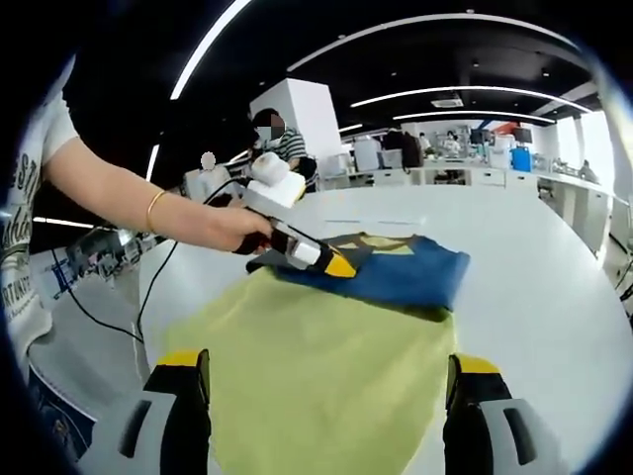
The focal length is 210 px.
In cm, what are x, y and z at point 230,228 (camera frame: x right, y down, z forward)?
(-11.3, -3.4, 23.3)

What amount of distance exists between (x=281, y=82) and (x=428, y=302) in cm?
345.4

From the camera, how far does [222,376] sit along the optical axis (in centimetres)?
17.8

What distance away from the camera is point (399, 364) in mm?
158

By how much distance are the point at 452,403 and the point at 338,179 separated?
9.746 feet

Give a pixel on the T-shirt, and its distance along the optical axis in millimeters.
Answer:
(316, 336), 215 millimeters

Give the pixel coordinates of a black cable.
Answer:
(100,323)

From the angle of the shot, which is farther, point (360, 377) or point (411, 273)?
point (411, 273)

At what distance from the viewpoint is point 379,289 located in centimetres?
25.8

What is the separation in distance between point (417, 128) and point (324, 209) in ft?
18.91

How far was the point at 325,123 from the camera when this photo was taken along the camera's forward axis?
2.91 m

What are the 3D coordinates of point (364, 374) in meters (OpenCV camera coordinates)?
(0.034, 0.103, 0.159)

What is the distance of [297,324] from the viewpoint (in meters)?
0.24

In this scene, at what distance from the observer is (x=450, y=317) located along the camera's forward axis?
0.18 metres

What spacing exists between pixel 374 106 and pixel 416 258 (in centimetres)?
550.0

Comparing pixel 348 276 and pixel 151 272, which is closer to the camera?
pixel 348 276

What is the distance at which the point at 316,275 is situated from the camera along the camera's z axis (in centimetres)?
32.9

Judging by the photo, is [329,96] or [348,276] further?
[329,96]

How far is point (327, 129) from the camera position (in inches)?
116.14
